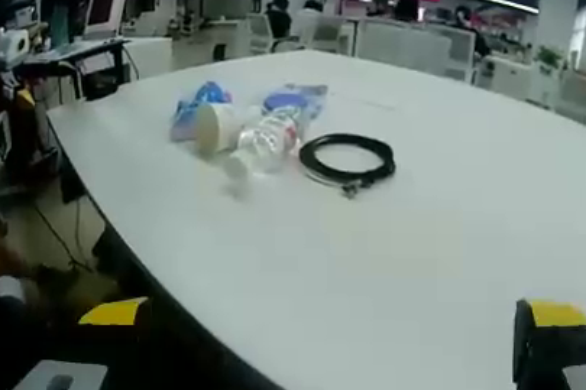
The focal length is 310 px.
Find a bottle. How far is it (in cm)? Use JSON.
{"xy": [266, 142], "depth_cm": 36.0}
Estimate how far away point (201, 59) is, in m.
4.33
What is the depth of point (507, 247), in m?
0.29
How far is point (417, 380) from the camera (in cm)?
16.4
